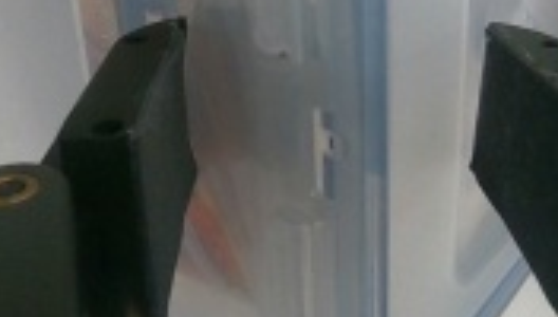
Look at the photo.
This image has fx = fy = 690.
[INFO] the surface at (293, 118) distance from viewpoint: 9.7cm
[INFO] d(the surface at (264, 90), the surface at (293, 118)): 0.6cm
[INFO] range the surface at (388, 109) to the surface at (106, 188): 3.9cm
[INFO] lens-to-surface at (388, 109) distance: 9.4cm
[INFO] estimated depth of the surface at (106, 188): 7.9cm
[INFO] nearest to cam (the surface at (277, 131)|the surface at (61, 194)): The surface at (61, 194)
[INFO] Euclidean distance the surface at (20, 134) to the surface at (277, 131): 6.9cm
[INFO] lens-to-surface at (264, 90) distance: 9.9cm
